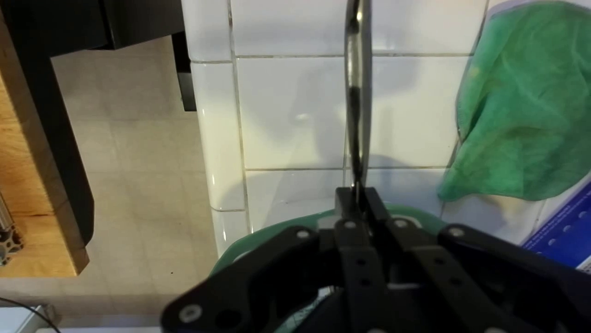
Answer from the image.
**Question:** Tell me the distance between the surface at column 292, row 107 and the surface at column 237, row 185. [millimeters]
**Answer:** Roughly 102 mm.

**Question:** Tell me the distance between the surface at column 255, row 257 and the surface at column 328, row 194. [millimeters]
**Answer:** Roughly 261 mm.

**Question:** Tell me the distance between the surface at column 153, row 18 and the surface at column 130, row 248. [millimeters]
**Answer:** Roughly 1208 mm.

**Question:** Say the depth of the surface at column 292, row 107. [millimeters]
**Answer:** The depth is 321 mm.

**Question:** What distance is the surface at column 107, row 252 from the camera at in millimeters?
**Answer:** That's 1615 mm.

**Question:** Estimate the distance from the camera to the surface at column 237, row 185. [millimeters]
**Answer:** I'd estimate 357 mm.

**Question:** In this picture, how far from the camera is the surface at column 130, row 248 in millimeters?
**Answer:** Close to 1603 mm.

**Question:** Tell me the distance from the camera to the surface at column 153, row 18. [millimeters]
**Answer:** Estimated at 745 mm.

